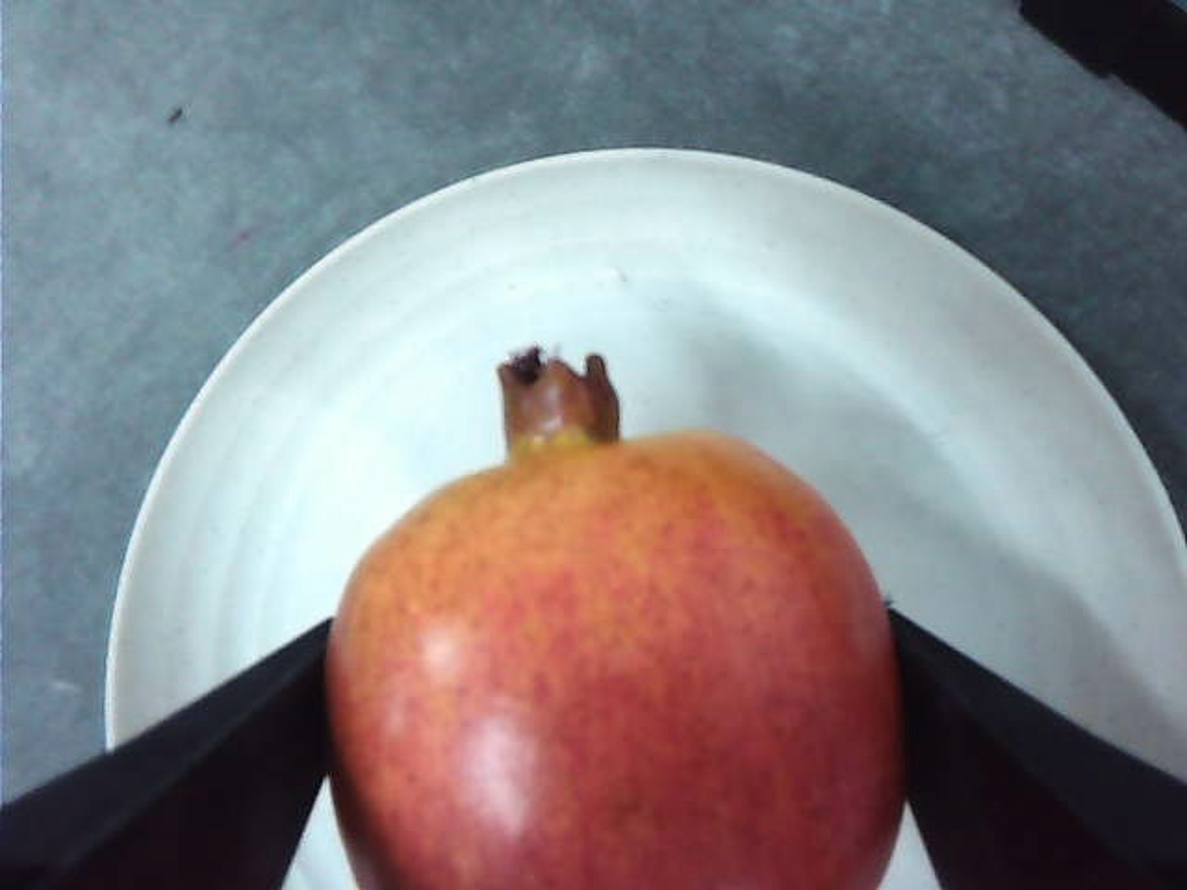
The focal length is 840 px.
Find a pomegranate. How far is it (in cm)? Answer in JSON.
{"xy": [612, 672], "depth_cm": 8.0}
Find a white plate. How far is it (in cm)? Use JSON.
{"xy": [761, 305], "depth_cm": 17.4}
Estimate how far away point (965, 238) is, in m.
0.174
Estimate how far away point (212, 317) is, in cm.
20.7
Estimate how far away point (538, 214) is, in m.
0.173
